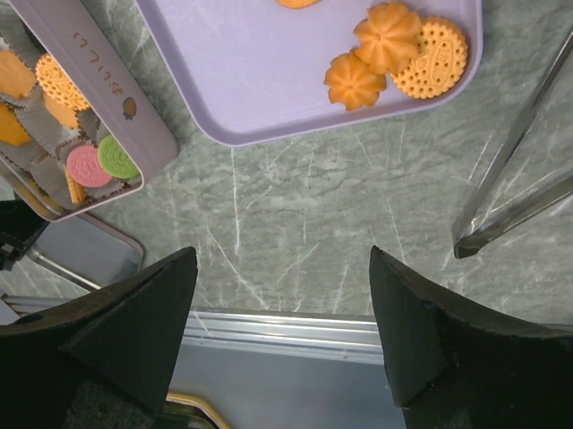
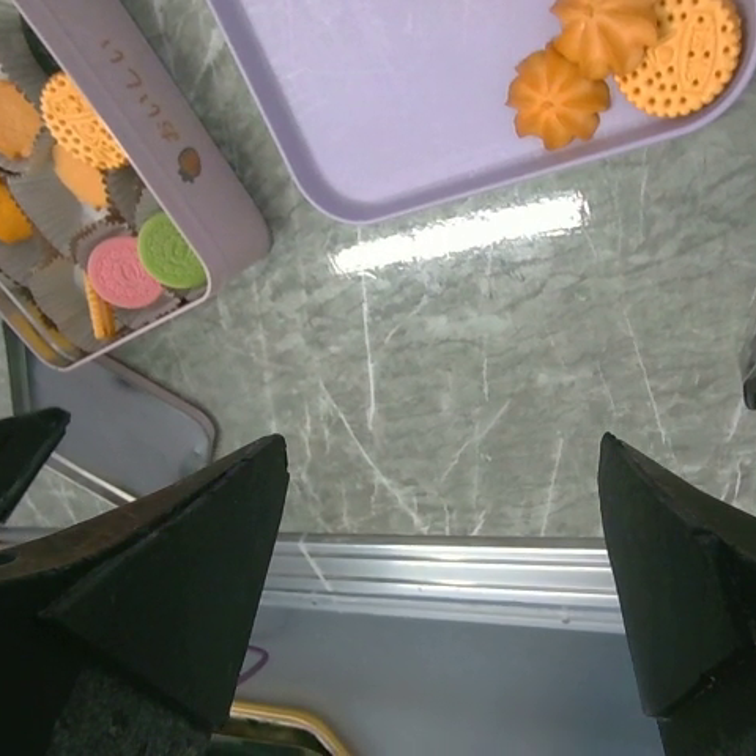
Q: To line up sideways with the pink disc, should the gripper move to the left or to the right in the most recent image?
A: Left.
